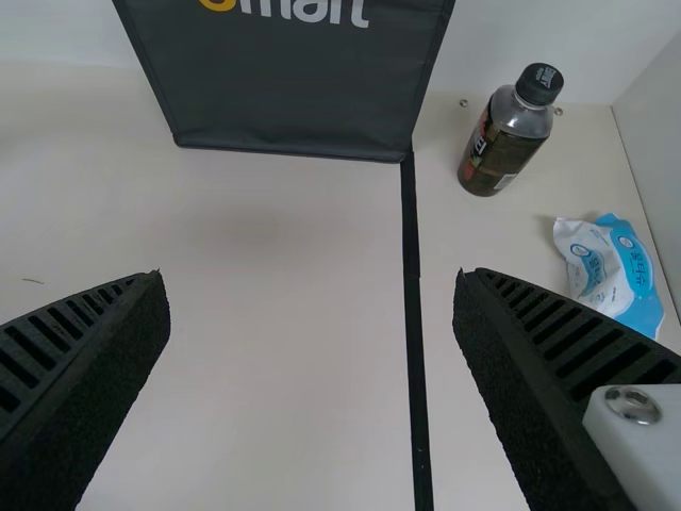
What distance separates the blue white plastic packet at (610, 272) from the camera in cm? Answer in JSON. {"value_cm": 42.7}
